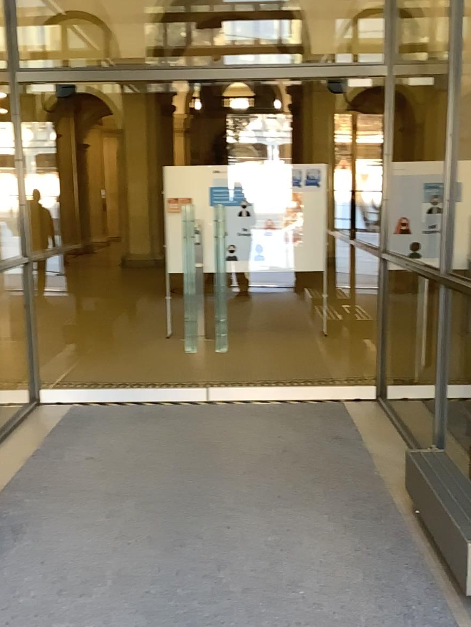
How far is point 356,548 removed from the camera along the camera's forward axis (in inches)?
149

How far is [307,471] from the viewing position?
4.85m

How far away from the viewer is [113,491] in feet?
14.9

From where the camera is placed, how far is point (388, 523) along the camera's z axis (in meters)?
4.07

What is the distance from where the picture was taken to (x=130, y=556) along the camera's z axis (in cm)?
373

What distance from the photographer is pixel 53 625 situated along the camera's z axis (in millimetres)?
3105
